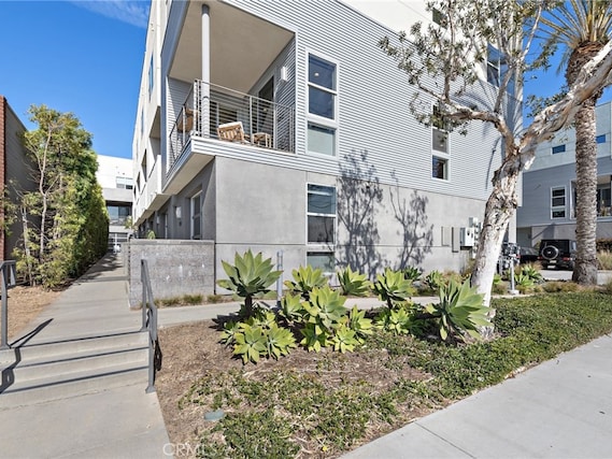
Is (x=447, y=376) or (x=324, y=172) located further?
(x=324, y=172)

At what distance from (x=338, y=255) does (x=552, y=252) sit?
17177mm

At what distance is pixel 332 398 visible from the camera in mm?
3259

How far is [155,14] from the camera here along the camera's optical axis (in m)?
13.3

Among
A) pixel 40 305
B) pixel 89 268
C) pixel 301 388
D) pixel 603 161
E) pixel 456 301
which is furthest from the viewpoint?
pixel 603 161

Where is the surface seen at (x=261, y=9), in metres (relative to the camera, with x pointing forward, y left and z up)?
(8.40, 1.15, 5.80)

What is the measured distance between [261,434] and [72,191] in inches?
347

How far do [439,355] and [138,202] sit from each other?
2475 cm

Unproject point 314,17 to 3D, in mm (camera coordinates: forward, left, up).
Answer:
(9364, -269, 6260)

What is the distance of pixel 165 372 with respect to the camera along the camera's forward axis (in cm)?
406

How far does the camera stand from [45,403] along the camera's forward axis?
3470 mm

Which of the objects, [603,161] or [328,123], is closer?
[328,123]

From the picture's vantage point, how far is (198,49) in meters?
9.66

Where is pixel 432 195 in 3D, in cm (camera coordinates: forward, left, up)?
(1214, -495, 134)

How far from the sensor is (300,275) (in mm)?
5125

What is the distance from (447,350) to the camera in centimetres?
434

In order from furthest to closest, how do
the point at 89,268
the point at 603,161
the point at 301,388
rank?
the point at 603,161 → the point at 89,268 → the point at 301,388

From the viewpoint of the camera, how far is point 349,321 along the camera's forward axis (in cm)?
501

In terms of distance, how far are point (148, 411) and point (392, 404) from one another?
2465mm

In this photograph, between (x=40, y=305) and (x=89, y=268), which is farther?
(x=89, y=268)

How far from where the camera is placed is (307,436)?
9.07 feet

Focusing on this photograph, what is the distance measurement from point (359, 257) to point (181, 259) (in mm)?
5317

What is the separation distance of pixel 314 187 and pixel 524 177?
2867 cm
